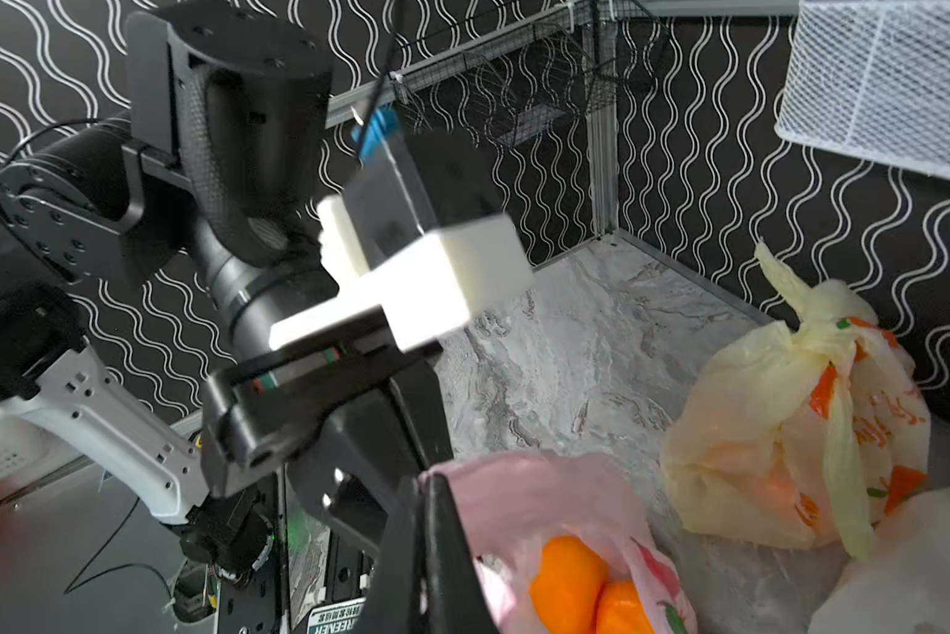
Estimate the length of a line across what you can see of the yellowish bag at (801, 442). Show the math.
Physical size ≈ 22.5 cm
Edges: (754, 541), (868, 305)
Apparent size = sqrt((868 - 754)^2 + (541 - 305)^2) = 262 px
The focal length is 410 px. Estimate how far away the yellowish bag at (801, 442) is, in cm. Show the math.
Distance = focal length * physical size / apparent size = 410 * 22.5 / 262 = 35.2 cm
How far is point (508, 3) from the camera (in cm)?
64.1
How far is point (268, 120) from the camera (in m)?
0.146
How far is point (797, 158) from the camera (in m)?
0.509
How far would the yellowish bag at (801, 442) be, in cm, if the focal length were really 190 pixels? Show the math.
Distance = focal length * physical size / apparent size = 190 * 22.5 / 262 = 16.3 cm
